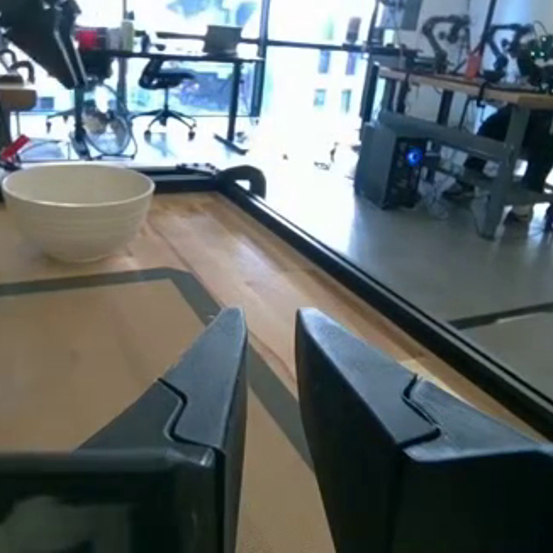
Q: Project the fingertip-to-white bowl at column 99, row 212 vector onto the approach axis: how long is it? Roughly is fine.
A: ~396 millimeters
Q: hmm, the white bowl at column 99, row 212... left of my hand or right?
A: left
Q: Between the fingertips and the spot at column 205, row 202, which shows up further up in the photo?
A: the spot at column 205, row 202
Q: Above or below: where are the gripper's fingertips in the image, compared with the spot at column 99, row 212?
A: below
